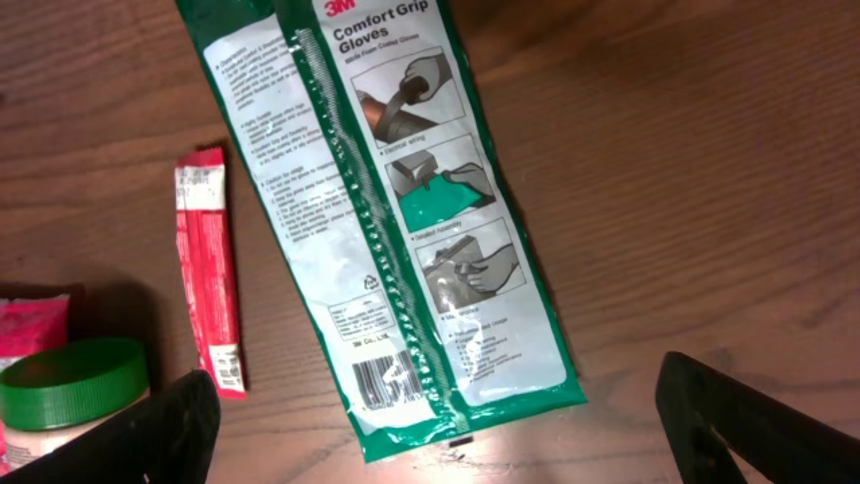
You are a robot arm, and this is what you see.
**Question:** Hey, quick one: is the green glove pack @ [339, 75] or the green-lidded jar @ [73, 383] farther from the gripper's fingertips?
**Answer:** green-lidded jar

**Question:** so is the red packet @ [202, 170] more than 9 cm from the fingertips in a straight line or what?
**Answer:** Yes.

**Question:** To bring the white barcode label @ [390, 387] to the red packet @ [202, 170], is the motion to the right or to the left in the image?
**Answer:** left

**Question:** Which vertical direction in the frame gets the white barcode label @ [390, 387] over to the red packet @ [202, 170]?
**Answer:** up

